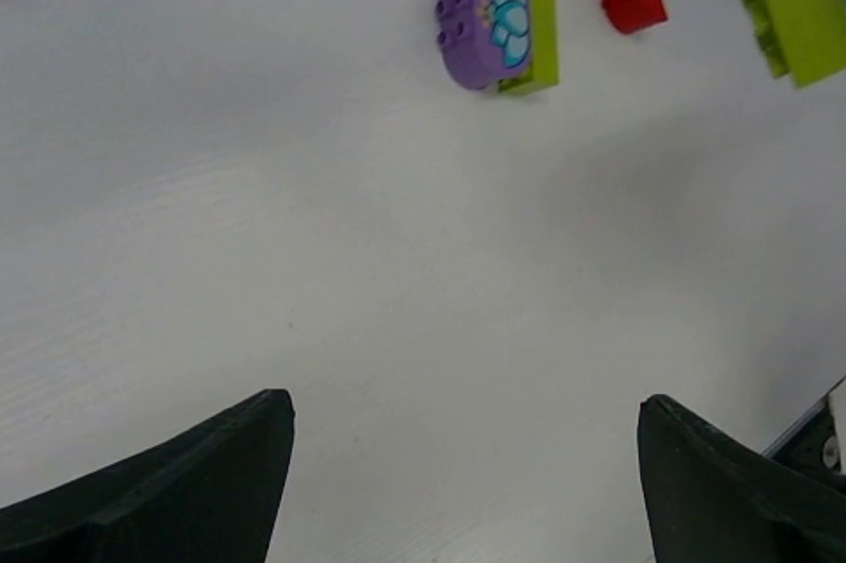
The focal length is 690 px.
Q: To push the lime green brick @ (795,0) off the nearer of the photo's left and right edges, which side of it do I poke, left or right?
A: Left.
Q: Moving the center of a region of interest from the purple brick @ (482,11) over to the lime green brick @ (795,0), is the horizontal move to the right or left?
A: Right.
